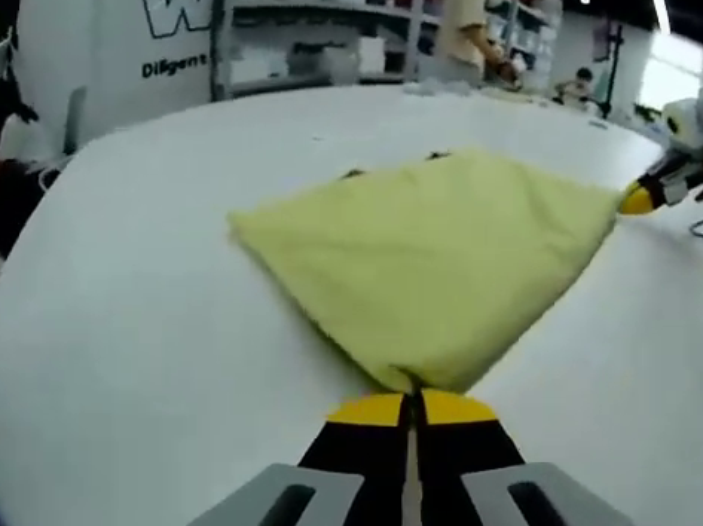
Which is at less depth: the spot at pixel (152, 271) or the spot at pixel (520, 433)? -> spot at pixel (520, 433)
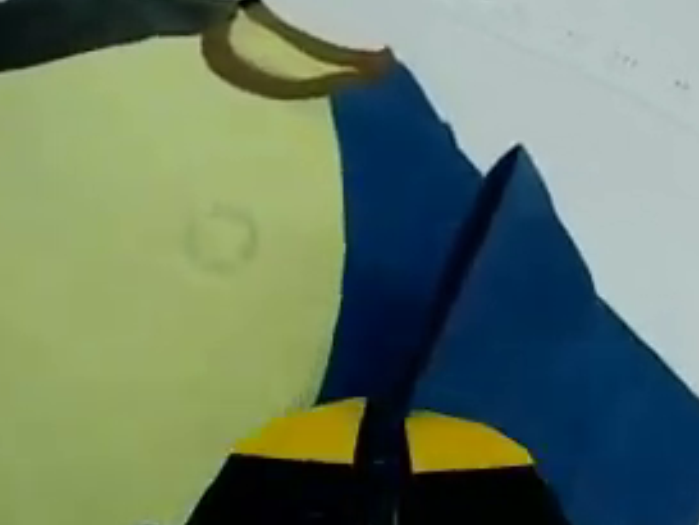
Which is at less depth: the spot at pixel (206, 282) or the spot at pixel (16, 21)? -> spot at pixel (206, 282)
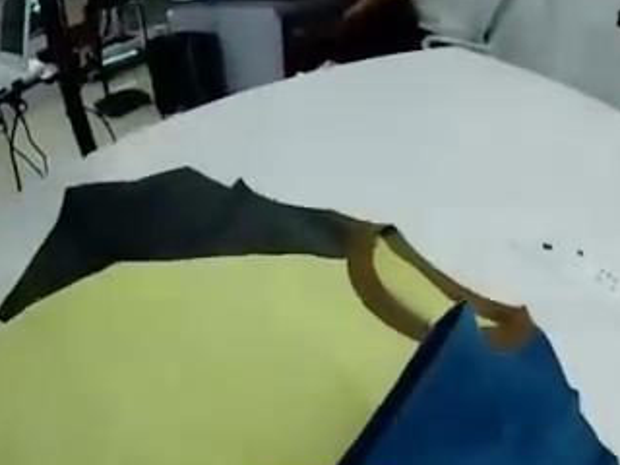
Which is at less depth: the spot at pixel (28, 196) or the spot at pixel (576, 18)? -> spot at pixel (28, 196)
